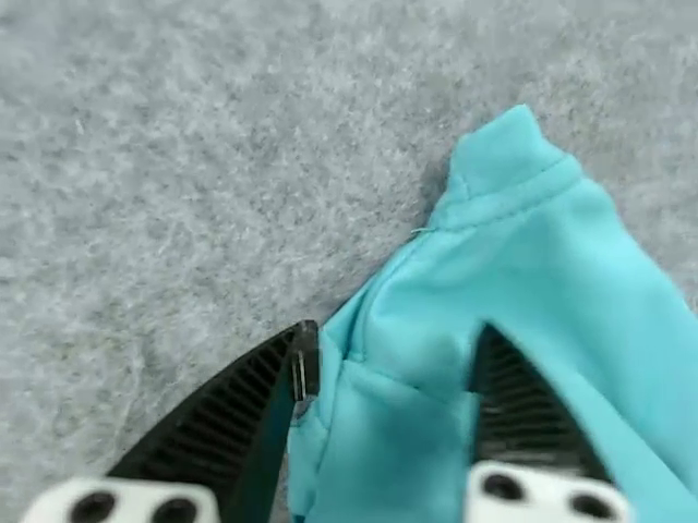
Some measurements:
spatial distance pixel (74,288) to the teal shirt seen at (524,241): 12 centimetres
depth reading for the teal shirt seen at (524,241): 13 centimetres
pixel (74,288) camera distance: 13 centimetres
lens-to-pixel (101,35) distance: 12 centimetres
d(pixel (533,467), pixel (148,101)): 11 centimetres
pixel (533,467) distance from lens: 8 centimetres
